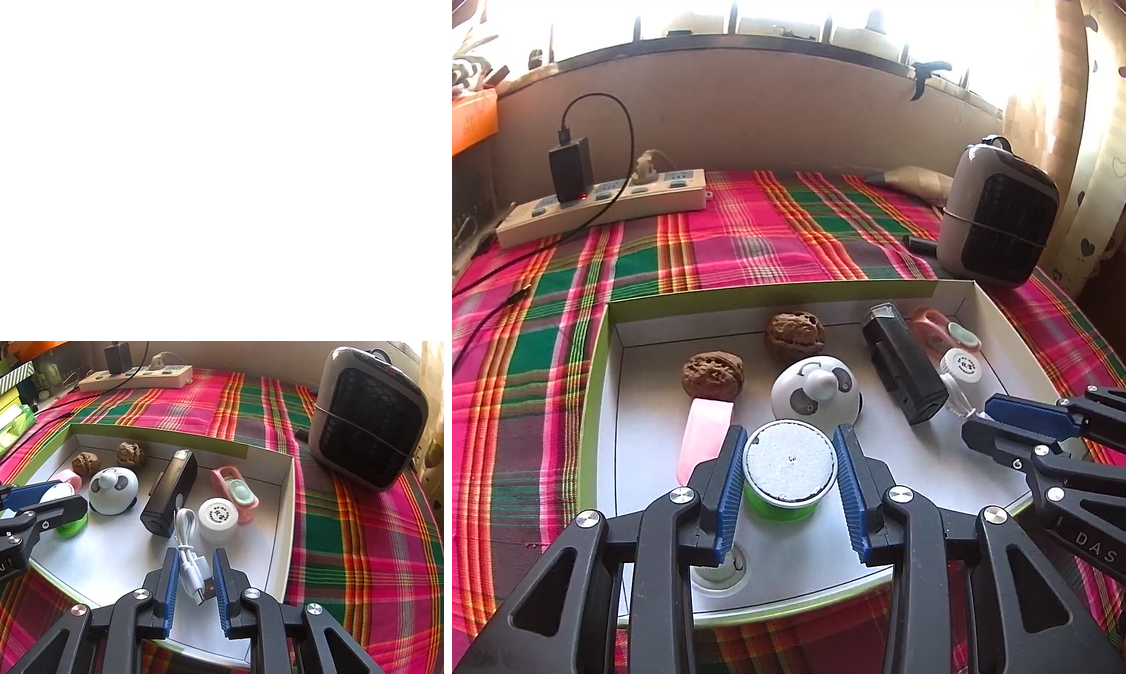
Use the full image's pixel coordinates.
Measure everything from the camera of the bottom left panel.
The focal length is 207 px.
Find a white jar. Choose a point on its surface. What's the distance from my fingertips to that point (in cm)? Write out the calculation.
Where the fingertips would meet: at (194, 559), depth ≈ 12.9 cm
White jar: at (217, 520), depth ≈ 13.3 cm
Forward = object depth - fingertip depth = 13.3 - 12.9 = 0.4 cm
Right of the fingertips ≈ 1.5 cm
Down from the fingertips ≈ -2.5 cm
Distance = sqrt(forward^2 + right^2 + down^2) = sqrt(0.4^2 + 1.5^2 + (-2.5)^2) = 2.9 cm
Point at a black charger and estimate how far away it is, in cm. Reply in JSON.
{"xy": [118, 359], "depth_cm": 32.2}
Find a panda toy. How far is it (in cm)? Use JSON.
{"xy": [113, 491], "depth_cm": 15.4}
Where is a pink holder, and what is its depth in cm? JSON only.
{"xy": [233, 492], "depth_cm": 14.2}
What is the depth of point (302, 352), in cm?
31.2
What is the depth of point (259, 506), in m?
0.160
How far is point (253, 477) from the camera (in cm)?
17.6
